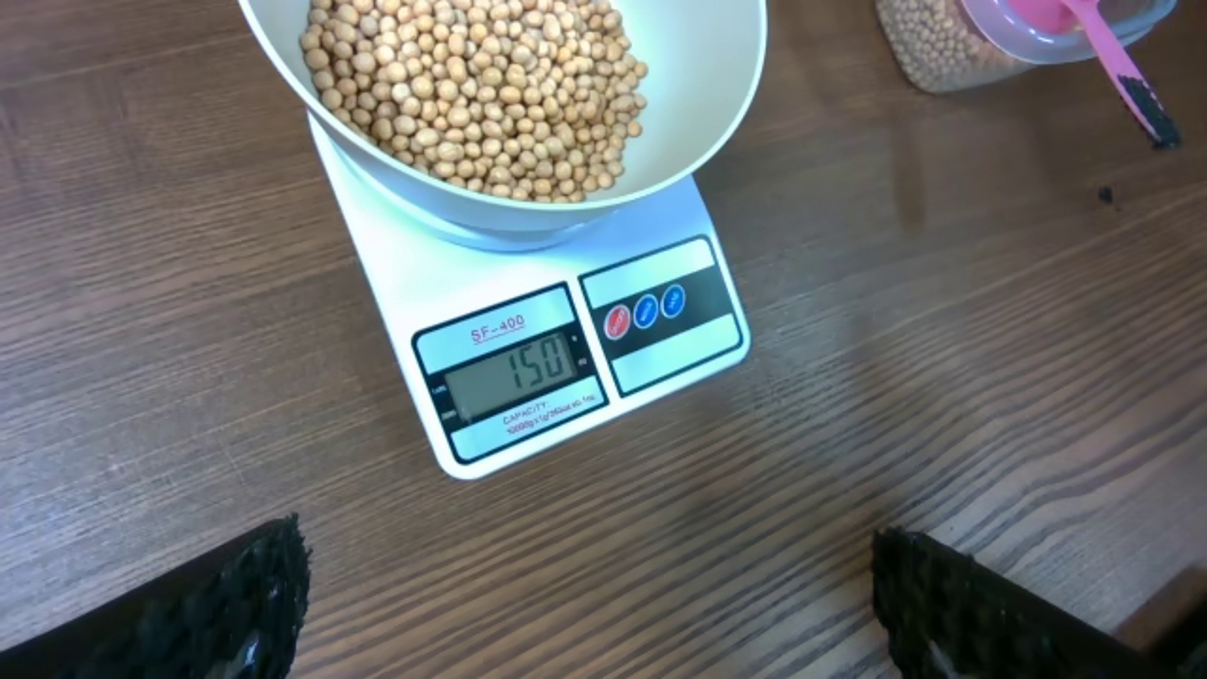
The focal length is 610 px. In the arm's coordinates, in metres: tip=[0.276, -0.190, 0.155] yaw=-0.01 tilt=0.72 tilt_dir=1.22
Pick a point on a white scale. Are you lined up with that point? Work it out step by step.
White scale: at (551, 336)
Going straight down, the gripper lands at: (488, 505)
Error right in the image ≈ 0.021 m
Error up in the image ≈ 0.069 m
Image right, in the arm's axes = (cos(yaw), sin(yaw)) = (cos(-0.01), sin(-0.01)) = (1.000, -0.010)
Image up, in the arm's axes = (-sin(yaw), cos(yaw)) = (0.010, 1.000)
Move = error right × image right + error up × image up = 0.021 × (1.000, -0.010) + 0.069 × (0.010, 1.000) = (0.022, 0.069) m
Target = tip + move = (0.276, -0.190) + (0.022, 0.069) = (0.298, -0.121) m
Distance to move = √(0.022² + 0.069²) = 0.072 m
Lined up (within 0.02 m)? 0.072 ≥ 0.02, so no
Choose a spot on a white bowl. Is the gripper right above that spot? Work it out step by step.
White bowl: at (698, 38)
Going straight down, the gripper lands at: (488, 505)
Error right in the image ≈ 0.065 m
Error up in the image ≈ 0.181 m
Image right, in the arm's axes = (cos(yaw), sin(yaw)) = (cos(-0.01), sin(-0.01)) = (1.000, -0.010)
Image up, in the arm's axes = (-sin(yaw), cos(yaw)) = (0.010, 1.000)
Move = error right × image right + error up × image up = 0.065 × (1.000, -0.010) + 0.181 × (0.010, 1.000) = (0.067, 0.180) m
Target = tip + move = (0.276, -0.190) + (0.067, 0.180) = (0.343, -0.010) m
Distance to move = √(0.067² + 0.180²) = 0.192 m
Lined up (within 0.02 m)? 0.192 ≥ 0.02, so no
